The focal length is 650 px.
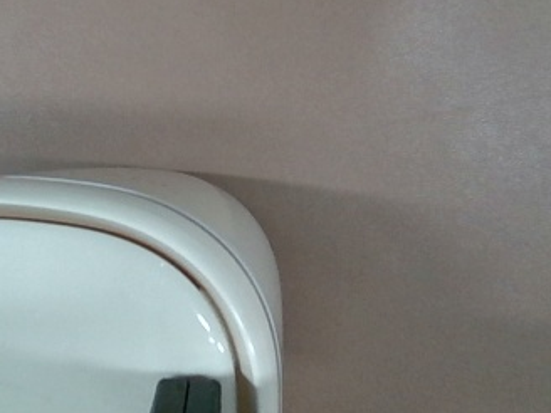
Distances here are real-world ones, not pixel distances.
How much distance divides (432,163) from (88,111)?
0.155 meters

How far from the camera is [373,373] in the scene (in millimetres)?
298

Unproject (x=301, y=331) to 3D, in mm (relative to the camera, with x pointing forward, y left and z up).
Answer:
(297, -11, -56)

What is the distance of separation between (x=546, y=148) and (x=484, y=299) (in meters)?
0.070

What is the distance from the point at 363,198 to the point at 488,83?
0.236 feet

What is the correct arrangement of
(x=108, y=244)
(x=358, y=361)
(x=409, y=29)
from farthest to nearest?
(x=358, y=361) > (x=409, y=29) > (x=108, y=244)

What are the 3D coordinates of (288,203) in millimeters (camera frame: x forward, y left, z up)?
(289, -5, 1)

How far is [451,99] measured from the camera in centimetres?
28.0

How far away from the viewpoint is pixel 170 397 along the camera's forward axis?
14.2 cm

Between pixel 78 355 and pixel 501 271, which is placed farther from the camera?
pixel 501 271

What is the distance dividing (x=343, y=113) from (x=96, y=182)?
5.51 inches

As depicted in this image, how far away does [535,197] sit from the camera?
28.4 centimetres

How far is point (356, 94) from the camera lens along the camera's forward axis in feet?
0.925

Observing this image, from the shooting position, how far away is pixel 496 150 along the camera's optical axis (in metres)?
0.282

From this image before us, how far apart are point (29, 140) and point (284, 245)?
127mm

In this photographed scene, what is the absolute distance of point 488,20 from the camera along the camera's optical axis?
0.904ft

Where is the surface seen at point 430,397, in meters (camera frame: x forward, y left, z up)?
(0.298, -0.069, -0.085)

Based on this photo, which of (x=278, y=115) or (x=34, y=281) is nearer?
(x=34, y=281)

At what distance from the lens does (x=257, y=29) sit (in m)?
0.280

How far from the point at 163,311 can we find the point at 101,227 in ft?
0.085

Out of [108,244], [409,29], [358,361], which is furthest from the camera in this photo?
[358,361]

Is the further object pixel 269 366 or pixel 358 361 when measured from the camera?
pixel 358 361

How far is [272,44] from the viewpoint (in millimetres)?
281
